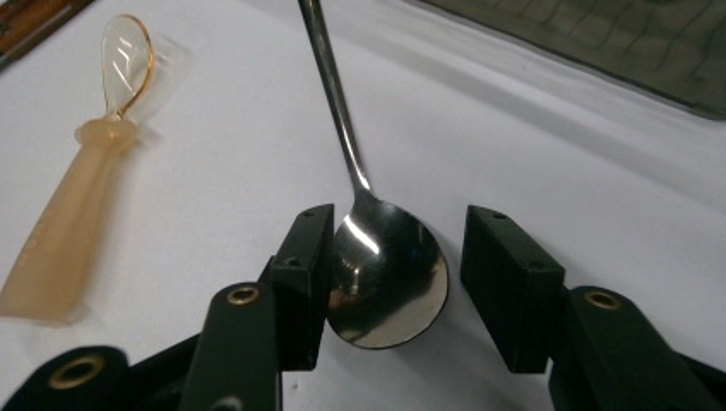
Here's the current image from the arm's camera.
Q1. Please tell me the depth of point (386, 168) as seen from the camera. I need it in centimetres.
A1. 13.1

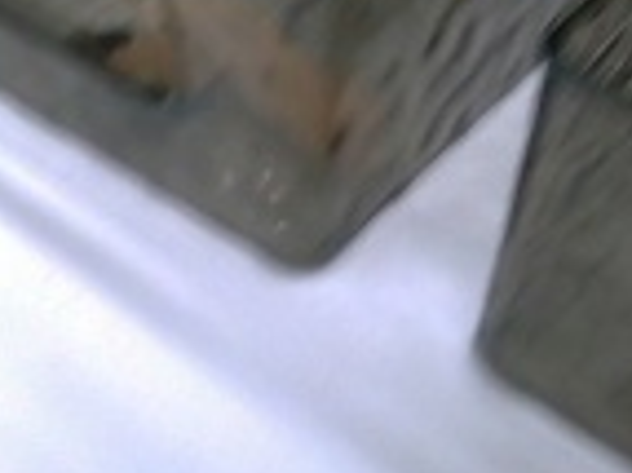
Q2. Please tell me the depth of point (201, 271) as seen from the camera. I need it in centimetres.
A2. 21.6

